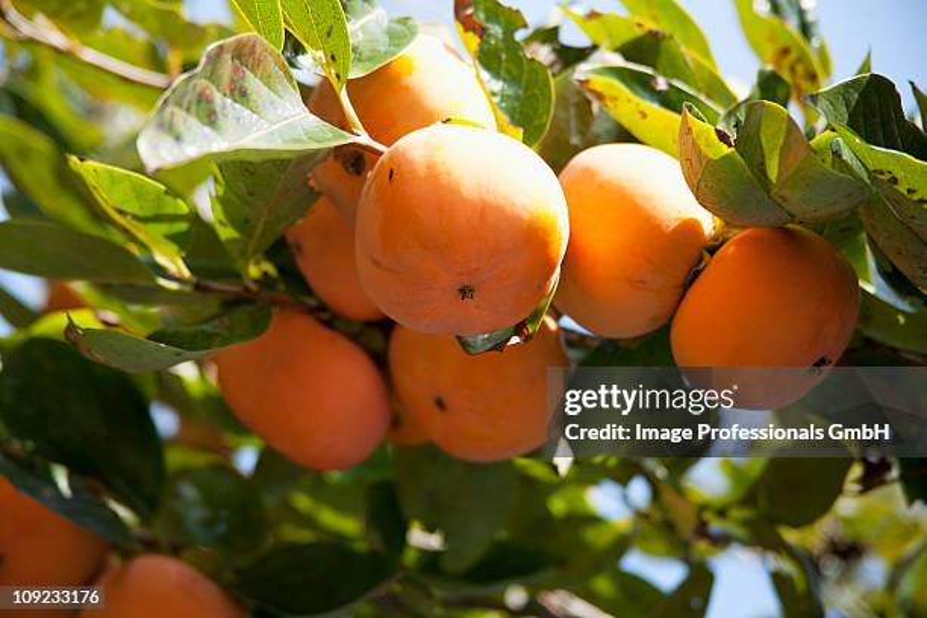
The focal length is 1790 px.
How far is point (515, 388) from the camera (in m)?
0.731
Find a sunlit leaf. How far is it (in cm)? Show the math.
Location: (234, 111)
Endpoints: (144, 126), (347, 134)
Span in the image = √((347 − 144)² + (134 − 126)²) = 203 px
Real span ≈ 6.8 cm
Distance = focal length × real span ÷ span in the image = 1790 × 6.8 ÷ 203 = 60.0 cm
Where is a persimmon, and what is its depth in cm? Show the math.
Location: (459, 230)
Endpoints: (367, 291), (552, 171)
Span in the image = √((552 − 367)² + (291 − 171)²) = 221 px
Real span ≈ 7.6 cm
Distance = focal length × real span ÷ span in the image = 1790 × 7.6 ÷ 221 = 61.6 cm
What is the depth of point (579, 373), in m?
0.761
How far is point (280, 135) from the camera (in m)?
0.607
